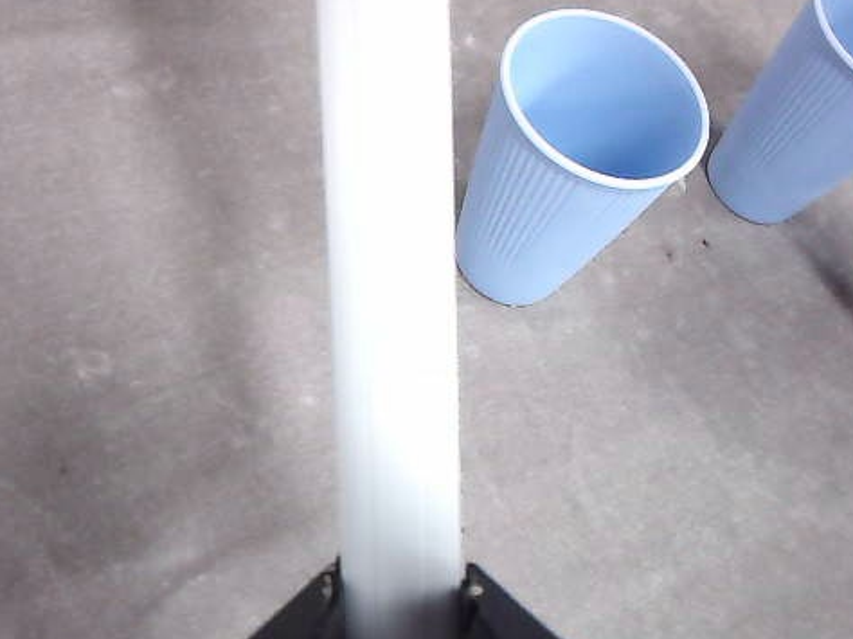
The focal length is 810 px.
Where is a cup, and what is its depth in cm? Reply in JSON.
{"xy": [598, 112], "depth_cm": 34.6}
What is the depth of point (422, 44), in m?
0.110
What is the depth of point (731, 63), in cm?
49.1
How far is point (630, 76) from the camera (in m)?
0.328
